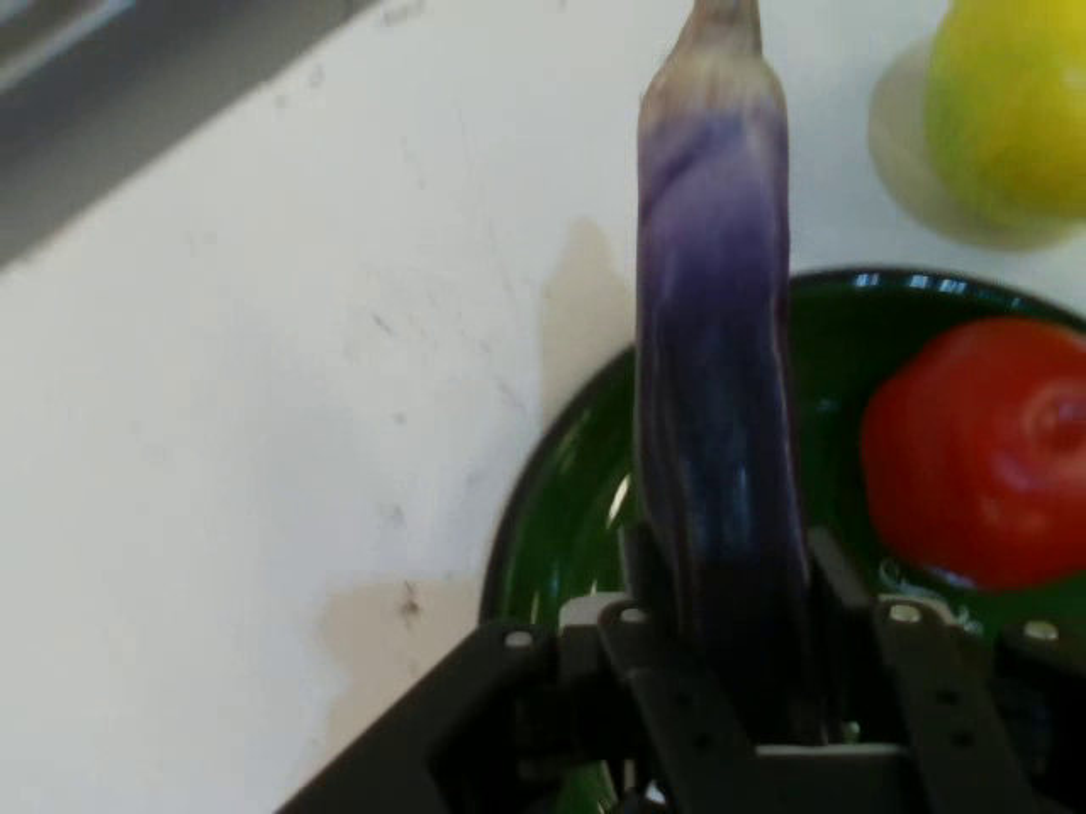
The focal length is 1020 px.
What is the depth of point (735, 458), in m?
0.151
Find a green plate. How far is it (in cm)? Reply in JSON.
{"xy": [560, 509], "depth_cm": 29.1}
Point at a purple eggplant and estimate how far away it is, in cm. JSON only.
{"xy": [715, 389], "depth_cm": 15.1}
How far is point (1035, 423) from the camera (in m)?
0.252
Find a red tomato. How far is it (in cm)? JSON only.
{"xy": [974, 450], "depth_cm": 25.5}
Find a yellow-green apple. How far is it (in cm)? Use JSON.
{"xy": [1010, 100], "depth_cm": 28.7}
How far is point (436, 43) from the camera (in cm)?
38.0
